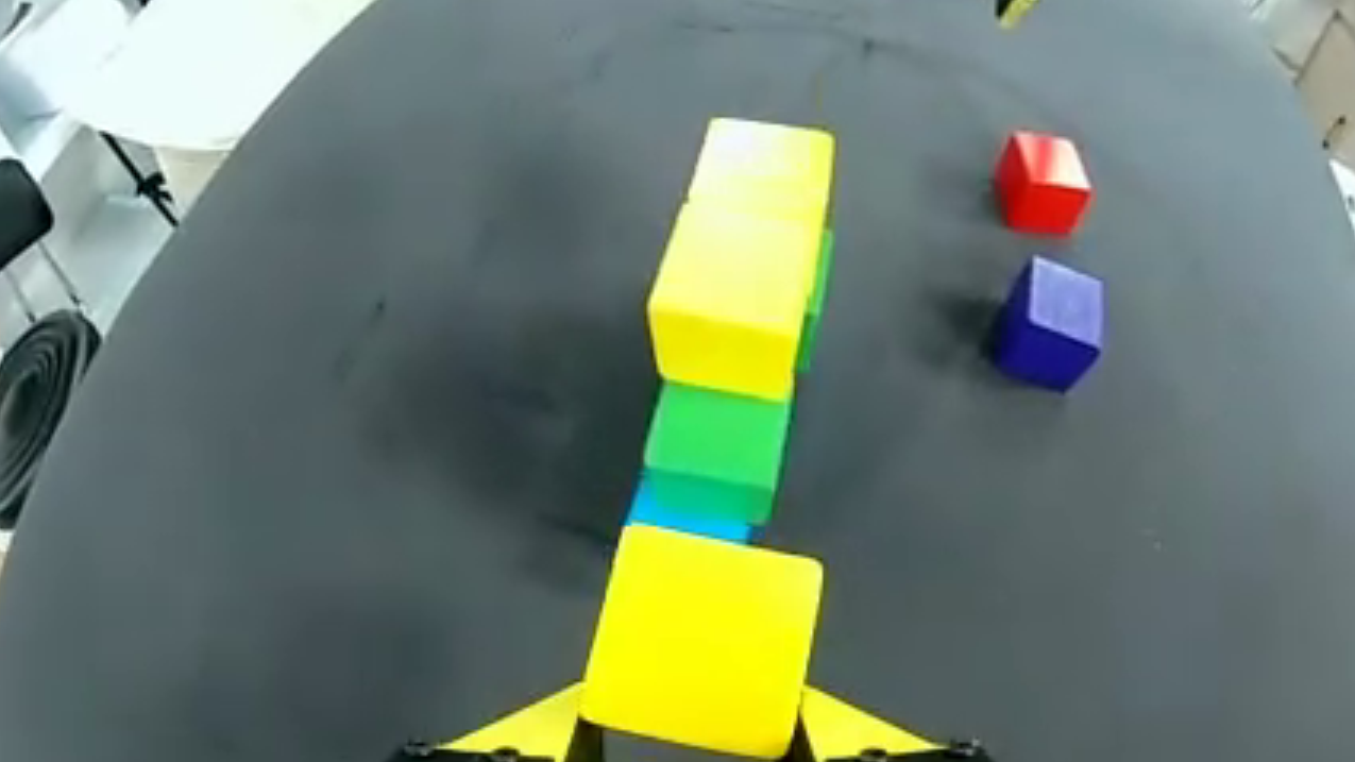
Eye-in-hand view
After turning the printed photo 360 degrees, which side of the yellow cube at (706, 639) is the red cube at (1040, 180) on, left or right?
Right.
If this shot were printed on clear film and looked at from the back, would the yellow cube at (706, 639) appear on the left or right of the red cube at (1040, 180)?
Right.
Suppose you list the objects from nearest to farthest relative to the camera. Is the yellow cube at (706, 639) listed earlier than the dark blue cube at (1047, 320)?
Yes.
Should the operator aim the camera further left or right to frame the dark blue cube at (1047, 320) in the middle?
Right.
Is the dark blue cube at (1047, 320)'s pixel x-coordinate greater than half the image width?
Yes.
